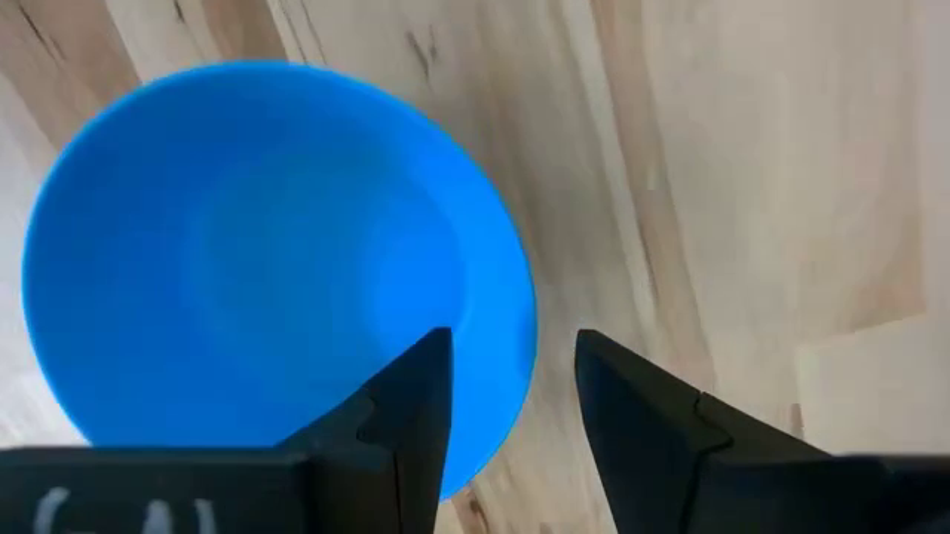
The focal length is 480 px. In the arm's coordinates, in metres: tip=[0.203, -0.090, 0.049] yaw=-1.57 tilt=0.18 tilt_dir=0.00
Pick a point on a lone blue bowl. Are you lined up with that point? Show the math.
Lone blue bowl: at (284, 267)
Where the gripper would land: (513, 320)
Gap right in the picture ≈ -0.078 m
Gap up in the picture ≈ 0.011 m
Picture right, in the arm's axes = (cos(yaw), sin(yaw)) = (cos(-1.57), sin(-1.57)) = (0.001, -1.000)
Picture up, in the arm's axes = (-sin(yaw), cos(yaw)) = (1.000, 0.001)
Move = gap right * picture right + gap up * picture up = -0.078 * (0.001, -1.000) + 0.011 * (1.000, 0.001) = (0.011, 0.078) m
Target = tip + move = (0.203, -0.090) + (0.011, 0.078) = (0.214, -0.012) m
Distance to move = sqrt(0.011^2 + 0.078^2) = 0.079 m
Lined up (within 0.02 m)? 0.079 >= 0.02, so no
